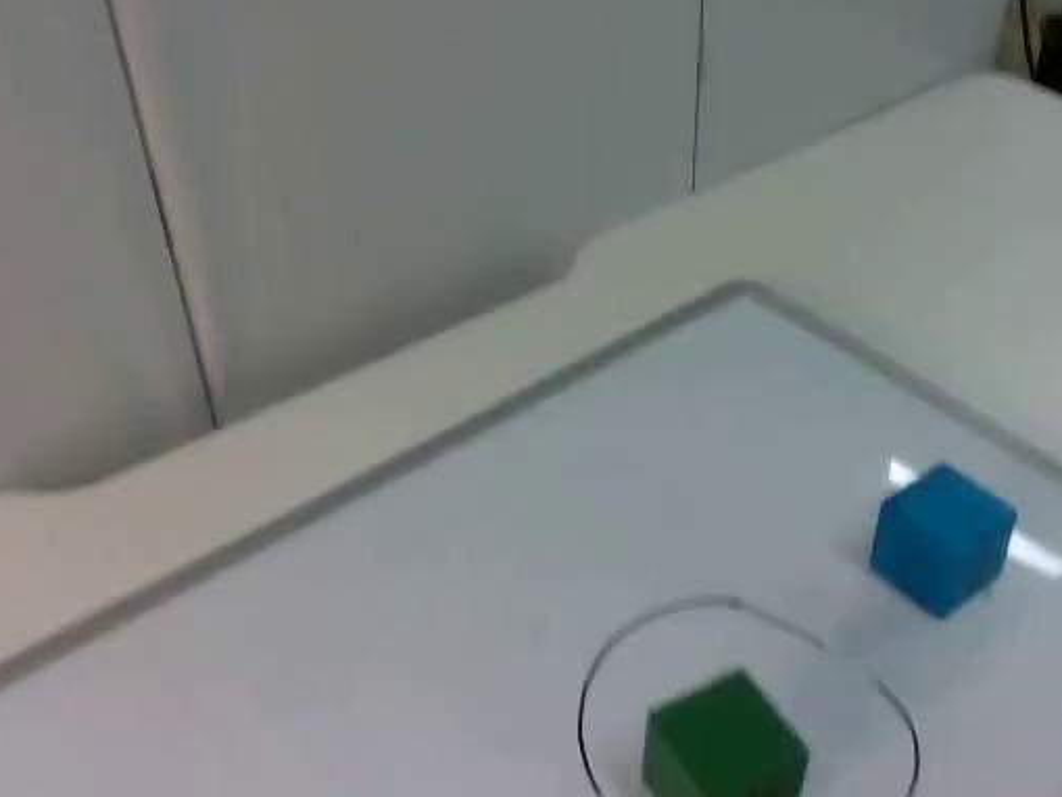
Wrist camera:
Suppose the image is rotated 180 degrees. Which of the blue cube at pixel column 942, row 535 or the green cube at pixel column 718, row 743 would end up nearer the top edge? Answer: the green cube
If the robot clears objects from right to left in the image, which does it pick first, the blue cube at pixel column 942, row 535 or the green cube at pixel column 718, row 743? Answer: the blue cube
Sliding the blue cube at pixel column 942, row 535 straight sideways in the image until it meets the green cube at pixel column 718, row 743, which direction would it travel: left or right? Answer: left
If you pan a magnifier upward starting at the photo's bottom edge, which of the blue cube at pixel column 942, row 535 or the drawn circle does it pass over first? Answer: the drawn circle
